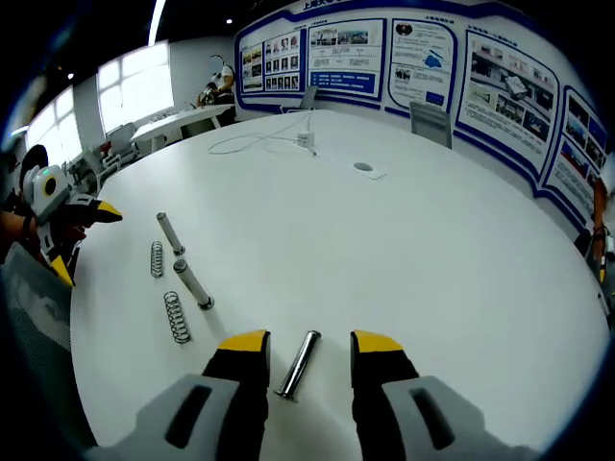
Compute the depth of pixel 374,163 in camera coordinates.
41.4cm or so.
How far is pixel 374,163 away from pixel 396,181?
Close to 8.4cm.
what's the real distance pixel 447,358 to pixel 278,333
Just about 15.3cm.
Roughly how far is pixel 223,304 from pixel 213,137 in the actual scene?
Somewhere around 65.5cm.
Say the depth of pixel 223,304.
About 16.8cm.
